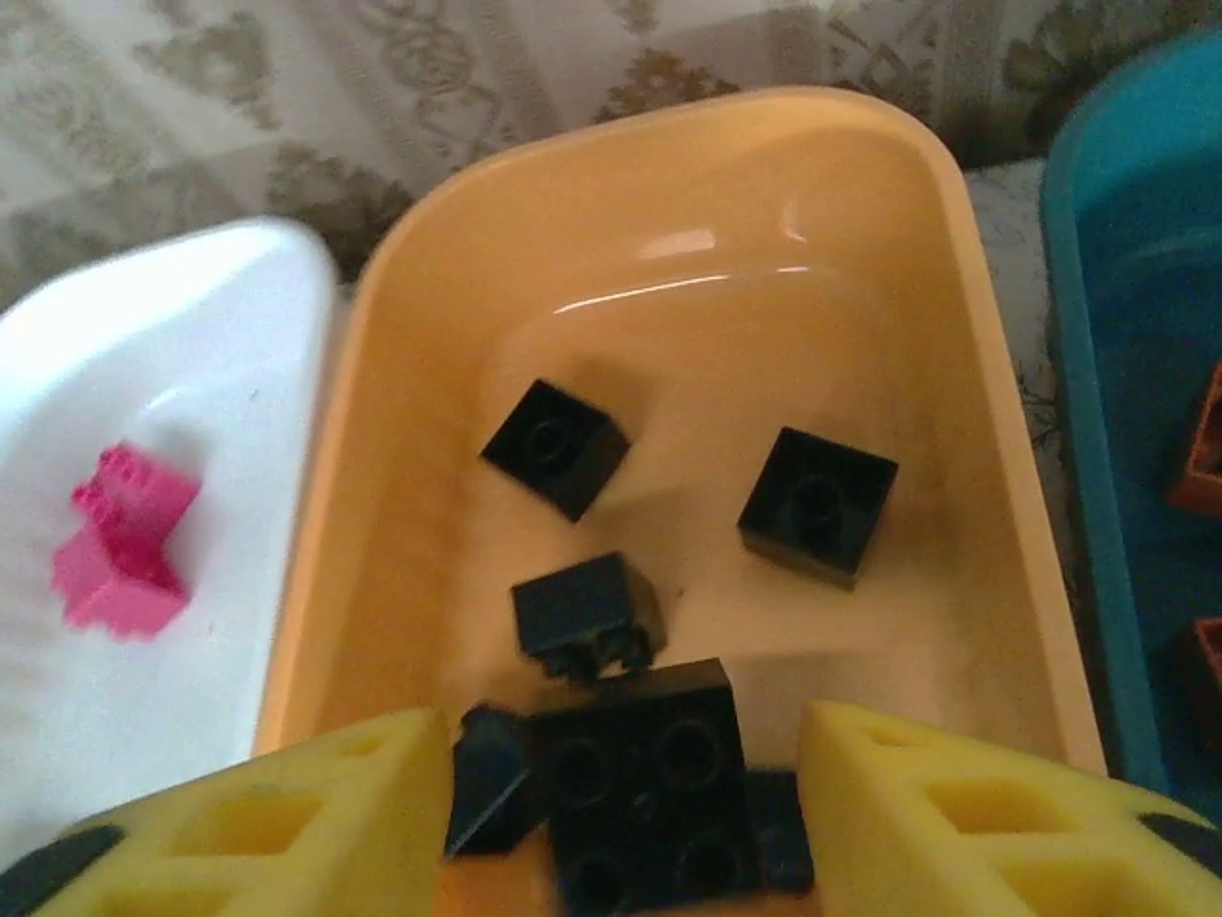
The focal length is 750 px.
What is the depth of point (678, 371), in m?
0.244
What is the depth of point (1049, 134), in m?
0.253
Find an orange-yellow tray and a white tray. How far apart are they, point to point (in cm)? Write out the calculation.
Orange-yellow tray: at (732, 268), depth ≈ 24.6 cm
White tray: at (180, 348), depth ≈ 29.6 cm
Gap in the image plane ≈ 21.3 cm
Depth gap = 29.6 − 24.6 = 5.0 cm
Total distance = √(gap in the image plane² + depth gap²) = √(21.3² + 5.0²) = 21.9 cm
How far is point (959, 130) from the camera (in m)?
0.254
